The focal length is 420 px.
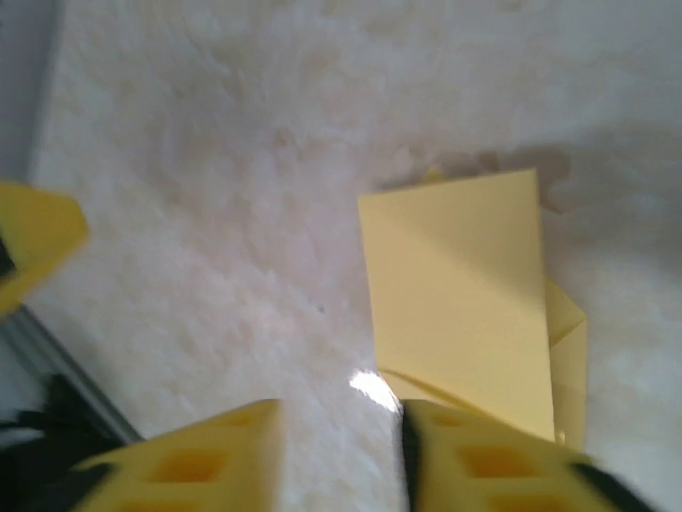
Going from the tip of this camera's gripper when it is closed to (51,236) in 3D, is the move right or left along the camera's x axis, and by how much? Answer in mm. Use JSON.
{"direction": "left", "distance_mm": 118}

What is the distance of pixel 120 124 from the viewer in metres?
0.376

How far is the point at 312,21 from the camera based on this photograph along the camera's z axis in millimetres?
254

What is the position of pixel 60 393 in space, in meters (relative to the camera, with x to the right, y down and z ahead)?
(-0.277, 0.131, 0.409)

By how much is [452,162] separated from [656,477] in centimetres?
15.2

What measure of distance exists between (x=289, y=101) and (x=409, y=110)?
8.5cm

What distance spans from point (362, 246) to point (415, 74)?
0.307ft

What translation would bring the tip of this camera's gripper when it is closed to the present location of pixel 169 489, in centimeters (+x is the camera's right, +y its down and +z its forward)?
(-2.5, -0.3, -3.5)

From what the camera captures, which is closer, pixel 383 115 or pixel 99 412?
pixel 383 115

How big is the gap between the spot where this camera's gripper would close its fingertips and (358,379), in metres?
0.140

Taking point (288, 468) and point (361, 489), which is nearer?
point (361, 489)

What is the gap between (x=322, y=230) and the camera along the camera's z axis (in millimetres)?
246

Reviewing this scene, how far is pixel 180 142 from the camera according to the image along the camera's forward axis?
0.326 meters

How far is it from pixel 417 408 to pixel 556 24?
0.590ft

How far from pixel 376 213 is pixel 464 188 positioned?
51 millimetres

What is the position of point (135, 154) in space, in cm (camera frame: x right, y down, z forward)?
(-17.8, -9.2, 36.2)

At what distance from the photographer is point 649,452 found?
157 mm

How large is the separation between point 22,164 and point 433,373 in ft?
1.818

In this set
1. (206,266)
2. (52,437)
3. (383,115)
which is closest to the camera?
(383,115)

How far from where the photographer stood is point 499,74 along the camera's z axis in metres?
0.192

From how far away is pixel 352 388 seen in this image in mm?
232

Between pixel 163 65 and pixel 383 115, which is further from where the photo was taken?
pixel 163 65

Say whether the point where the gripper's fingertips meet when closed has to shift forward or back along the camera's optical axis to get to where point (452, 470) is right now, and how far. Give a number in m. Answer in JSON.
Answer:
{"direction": "back", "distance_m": 0.032}

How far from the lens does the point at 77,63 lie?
0.428 m

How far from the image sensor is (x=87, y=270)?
403 mm

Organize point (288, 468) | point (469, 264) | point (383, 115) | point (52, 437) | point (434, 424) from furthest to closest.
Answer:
point (52, 437) > point (288, 468) > point (383, 115) > point (469, 264) > point (434, 424)

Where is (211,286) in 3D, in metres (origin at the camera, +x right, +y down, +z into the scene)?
(-0.093, 0.018, 0.300)
